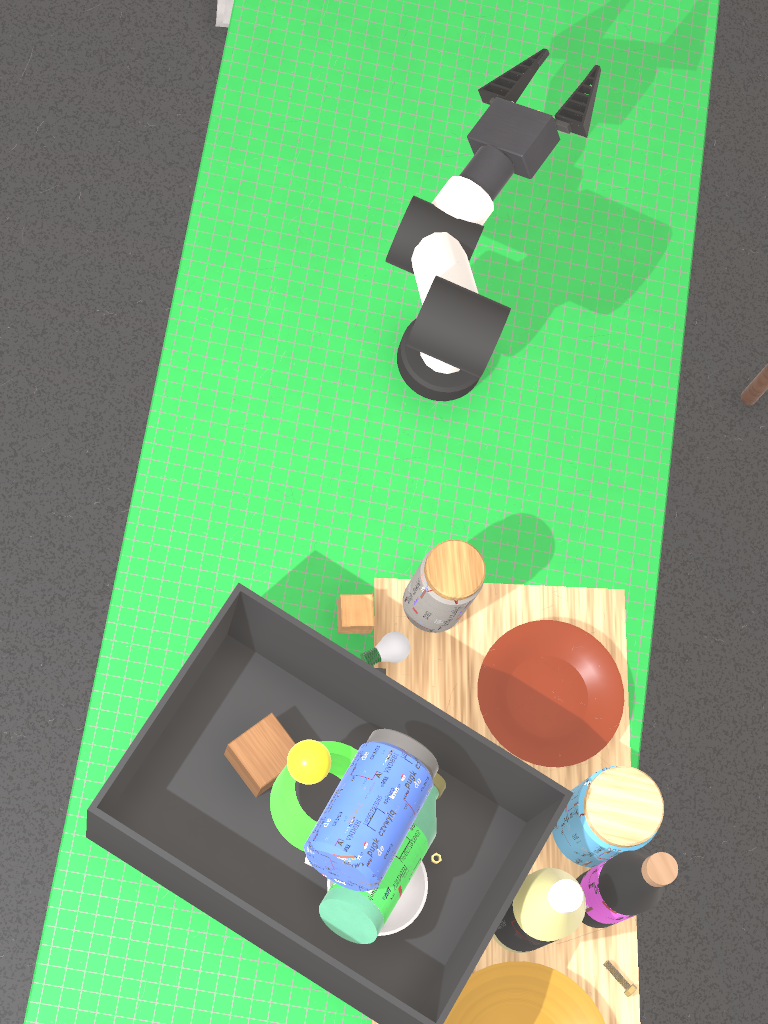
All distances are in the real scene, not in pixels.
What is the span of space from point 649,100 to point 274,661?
832 mm

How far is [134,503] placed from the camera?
2037mm

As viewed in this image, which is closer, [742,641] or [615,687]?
[615,687]

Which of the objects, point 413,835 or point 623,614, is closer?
point 413,835

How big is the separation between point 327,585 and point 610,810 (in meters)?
0.392

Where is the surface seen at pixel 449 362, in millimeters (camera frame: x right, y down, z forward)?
(64, -146, 1874)

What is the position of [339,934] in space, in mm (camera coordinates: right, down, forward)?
(-43, 407, 1849)

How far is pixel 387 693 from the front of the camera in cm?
187.0

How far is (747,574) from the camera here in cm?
313.9

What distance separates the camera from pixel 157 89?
10.663 ft

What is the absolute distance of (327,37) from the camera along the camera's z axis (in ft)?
7.382

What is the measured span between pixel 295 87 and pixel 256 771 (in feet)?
2.670

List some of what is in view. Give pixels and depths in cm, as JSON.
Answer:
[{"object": "bolt", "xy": [620, 979], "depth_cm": 194.9}, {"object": "block", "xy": [260, 754], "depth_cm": 191.5}]

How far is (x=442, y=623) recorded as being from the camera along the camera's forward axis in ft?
6.563

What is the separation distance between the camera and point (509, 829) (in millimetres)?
1986

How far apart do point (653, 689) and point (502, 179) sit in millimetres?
1253

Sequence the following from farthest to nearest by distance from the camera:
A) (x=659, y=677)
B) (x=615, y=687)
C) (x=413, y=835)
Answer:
1. (x=659, y=677)
2. (x=615, y=687)
3. (x=413, y=835)

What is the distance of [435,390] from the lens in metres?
2.097
